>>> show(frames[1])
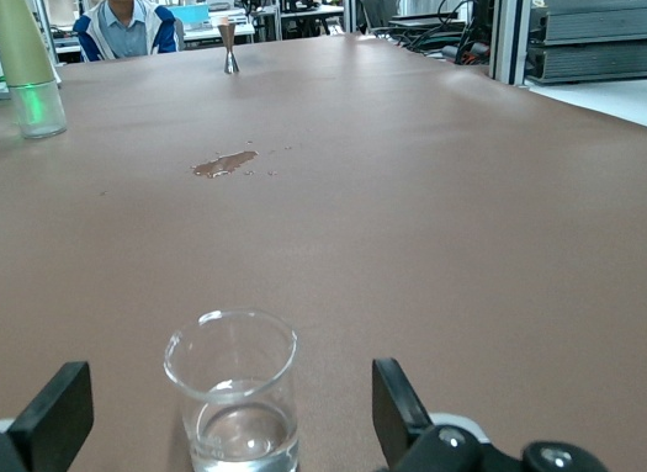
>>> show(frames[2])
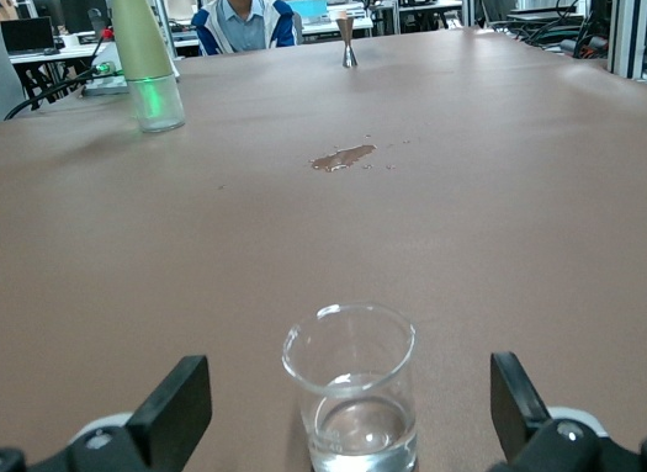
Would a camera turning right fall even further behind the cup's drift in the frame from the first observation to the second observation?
no
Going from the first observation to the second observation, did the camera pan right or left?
left
